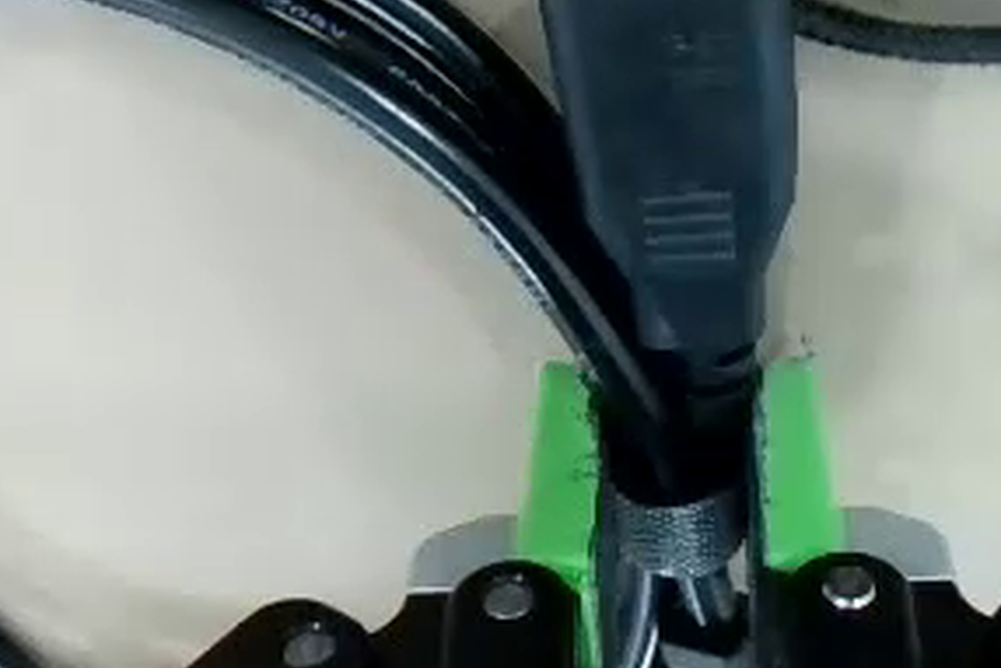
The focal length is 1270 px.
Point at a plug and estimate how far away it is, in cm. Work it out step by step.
Position in the image: (666, 12)
Edges: (574, 165), (796, 138)
Size in pixels = √((796 − 574)² + (165 − 138)²) = 224 px
Real size ≈ 2.2 cm
Depth = focal length × real size ÷ size in pixels = 1270 × 2.2 ÷ 224 = 12.5 cm
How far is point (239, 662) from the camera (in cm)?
10.1
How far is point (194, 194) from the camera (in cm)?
15.2
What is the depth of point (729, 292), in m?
0.132
